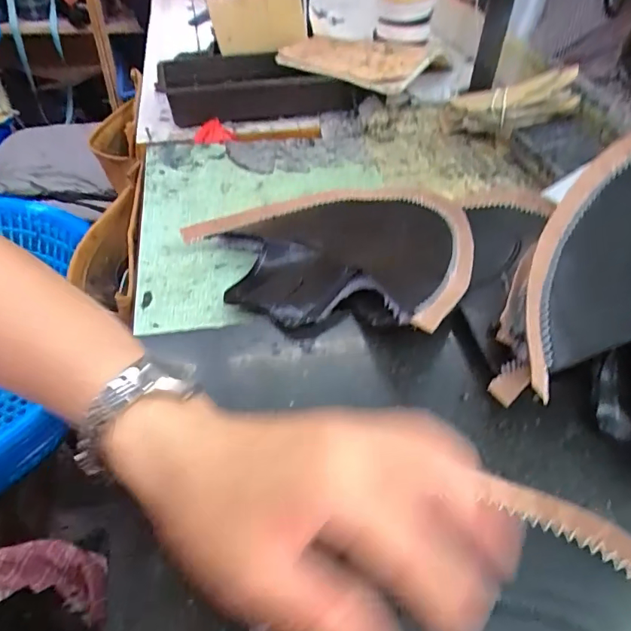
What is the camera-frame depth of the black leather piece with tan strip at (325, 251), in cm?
41.6
